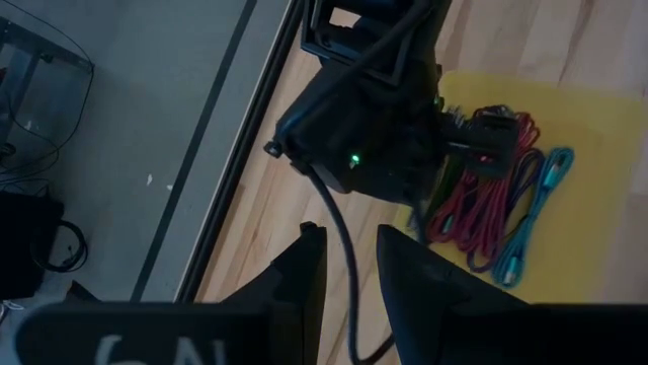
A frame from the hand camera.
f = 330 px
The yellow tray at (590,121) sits 15.5 in from the gripper's fingertips.
